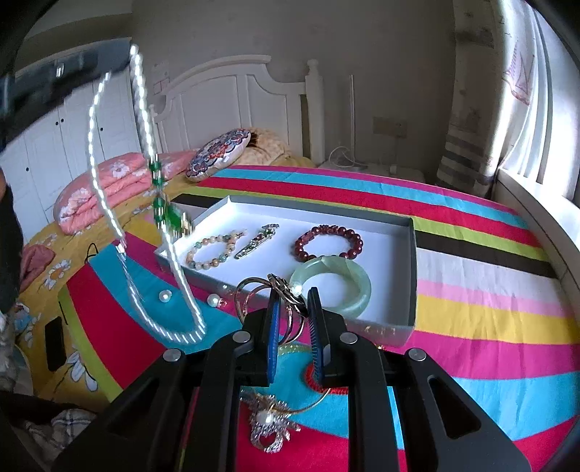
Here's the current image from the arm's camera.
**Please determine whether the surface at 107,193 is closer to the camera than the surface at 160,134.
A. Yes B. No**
A.

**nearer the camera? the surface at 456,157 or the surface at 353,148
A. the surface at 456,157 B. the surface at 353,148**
A.

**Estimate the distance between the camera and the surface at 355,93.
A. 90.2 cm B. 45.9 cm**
A.

